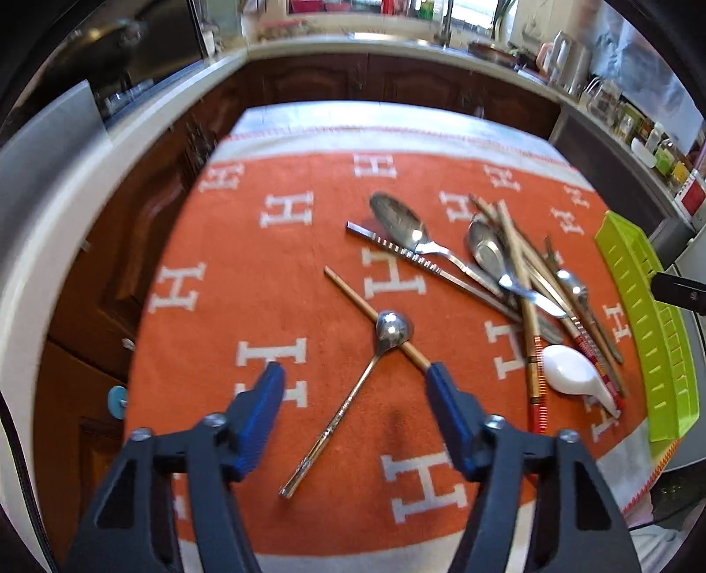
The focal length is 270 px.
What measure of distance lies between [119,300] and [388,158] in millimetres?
353

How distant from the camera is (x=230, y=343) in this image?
16.8 centimetres

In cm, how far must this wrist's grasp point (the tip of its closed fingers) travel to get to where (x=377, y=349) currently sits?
4.2

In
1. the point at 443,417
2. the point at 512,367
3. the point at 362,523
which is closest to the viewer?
the point at 443,417

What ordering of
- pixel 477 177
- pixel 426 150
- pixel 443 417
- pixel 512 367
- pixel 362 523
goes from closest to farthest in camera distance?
pixel 443 417, pixel 362 523, pixel 512 367, pixel 477 177, pixel 426 150

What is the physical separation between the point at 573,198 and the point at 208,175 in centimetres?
52.7

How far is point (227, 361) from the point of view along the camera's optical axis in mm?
161

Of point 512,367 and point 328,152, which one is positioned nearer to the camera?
point 512,367

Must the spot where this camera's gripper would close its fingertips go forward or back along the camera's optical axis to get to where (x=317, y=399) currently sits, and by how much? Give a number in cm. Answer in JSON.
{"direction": "forward", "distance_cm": 2.3}

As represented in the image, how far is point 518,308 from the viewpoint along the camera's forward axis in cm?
19.0

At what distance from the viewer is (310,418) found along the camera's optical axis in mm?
147

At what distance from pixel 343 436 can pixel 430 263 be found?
140 millimetres

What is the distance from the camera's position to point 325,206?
0.24 m

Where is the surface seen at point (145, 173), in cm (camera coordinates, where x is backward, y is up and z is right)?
(-24.3, 16.0, -26.0)

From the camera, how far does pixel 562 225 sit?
0.855 ft

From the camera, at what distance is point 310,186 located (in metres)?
0.25

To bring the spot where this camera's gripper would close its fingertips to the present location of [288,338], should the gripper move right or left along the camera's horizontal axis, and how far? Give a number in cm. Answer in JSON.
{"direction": "left", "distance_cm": 4.1}

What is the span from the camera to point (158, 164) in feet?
0.88

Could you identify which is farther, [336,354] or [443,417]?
[336,354]

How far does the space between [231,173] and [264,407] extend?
27.7 cm

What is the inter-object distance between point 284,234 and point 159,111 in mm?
265

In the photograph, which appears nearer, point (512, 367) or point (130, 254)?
point (512, 367)

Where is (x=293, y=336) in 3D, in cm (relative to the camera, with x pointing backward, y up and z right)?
(-17.4, -2.4, -3.8)

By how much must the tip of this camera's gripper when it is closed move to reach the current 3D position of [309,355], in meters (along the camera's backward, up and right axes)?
(-0.037, -0.001, -0.026)

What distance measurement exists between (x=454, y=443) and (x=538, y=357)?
13.6 centimetres

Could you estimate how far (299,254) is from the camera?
0.21 metres

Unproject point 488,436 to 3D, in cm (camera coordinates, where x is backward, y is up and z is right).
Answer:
(-6.9, -4.3, 4.3)
